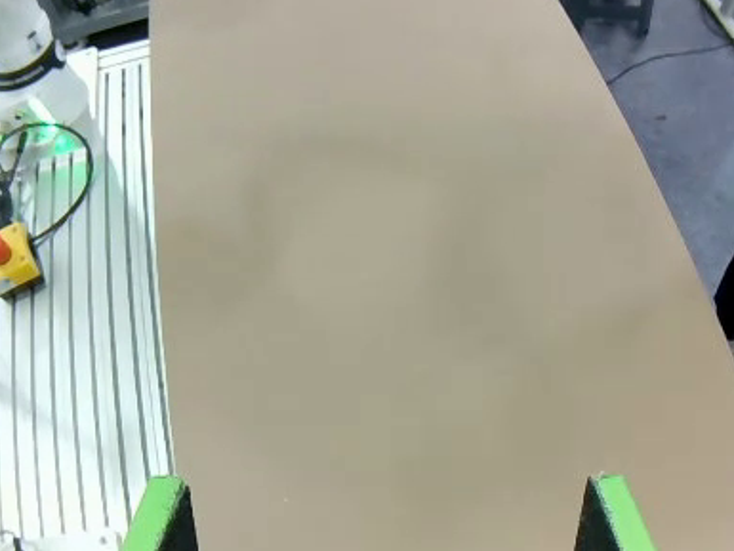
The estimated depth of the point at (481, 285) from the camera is 0.732 m.
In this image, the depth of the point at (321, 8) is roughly 0.956 m.
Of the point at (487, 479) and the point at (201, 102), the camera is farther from the point at (201, 102).
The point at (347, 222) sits 0.776 m from the camera.
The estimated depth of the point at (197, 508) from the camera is 0.626 m.
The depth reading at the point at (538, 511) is 0.614 m.
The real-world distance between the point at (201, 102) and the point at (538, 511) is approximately 0.646 m.
